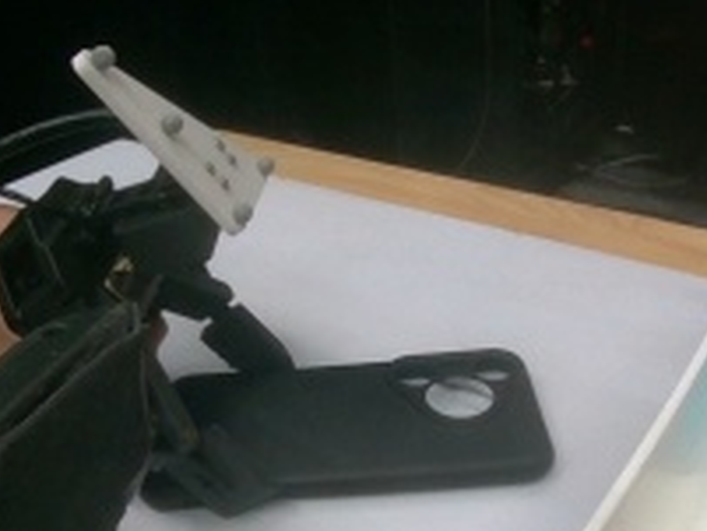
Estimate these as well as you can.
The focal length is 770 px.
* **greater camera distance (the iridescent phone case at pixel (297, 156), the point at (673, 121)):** not visible
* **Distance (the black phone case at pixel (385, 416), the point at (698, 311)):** 0.18 metres
